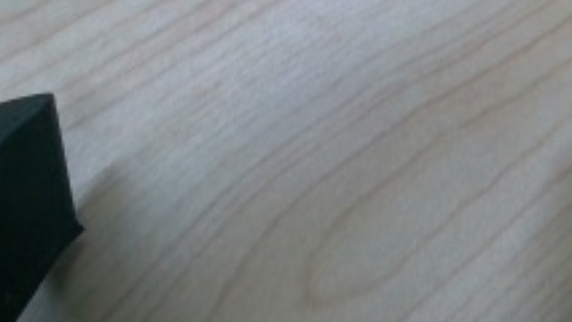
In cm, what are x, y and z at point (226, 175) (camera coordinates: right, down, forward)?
(-1.0, 0.2, 10.1)

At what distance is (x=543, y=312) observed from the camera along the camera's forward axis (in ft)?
0.299

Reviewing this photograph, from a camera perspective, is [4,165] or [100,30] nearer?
[4,165]

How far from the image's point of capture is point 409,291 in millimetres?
93

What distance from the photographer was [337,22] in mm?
110

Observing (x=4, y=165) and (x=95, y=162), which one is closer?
(x=4, y=165)

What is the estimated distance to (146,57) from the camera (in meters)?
0.109

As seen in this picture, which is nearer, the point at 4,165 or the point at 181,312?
the point at 4,165

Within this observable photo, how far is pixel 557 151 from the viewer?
0.328 feet

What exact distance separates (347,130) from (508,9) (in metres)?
0.041

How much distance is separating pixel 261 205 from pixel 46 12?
57 mm

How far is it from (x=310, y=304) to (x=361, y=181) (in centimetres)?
2.2

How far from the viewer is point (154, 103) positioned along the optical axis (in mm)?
106

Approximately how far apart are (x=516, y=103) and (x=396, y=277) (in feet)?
0.128

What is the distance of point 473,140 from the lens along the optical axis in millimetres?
101

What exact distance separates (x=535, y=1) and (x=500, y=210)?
0.044 m

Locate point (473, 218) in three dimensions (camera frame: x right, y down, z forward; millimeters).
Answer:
(32, 10, 97)

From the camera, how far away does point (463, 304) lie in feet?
0.302

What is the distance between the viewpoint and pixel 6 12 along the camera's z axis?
0.113 m

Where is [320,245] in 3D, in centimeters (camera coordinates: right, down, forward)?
(0.6, 1.4, 9.6)

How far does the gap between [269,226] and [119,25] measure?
0.049m
